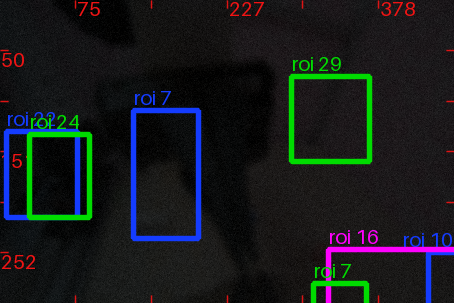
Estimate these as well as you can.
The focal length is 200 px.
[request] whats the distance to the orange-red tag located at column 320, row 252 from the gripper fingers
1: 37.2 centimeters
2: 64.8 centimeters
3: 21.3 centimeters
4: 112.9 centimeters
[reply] 1
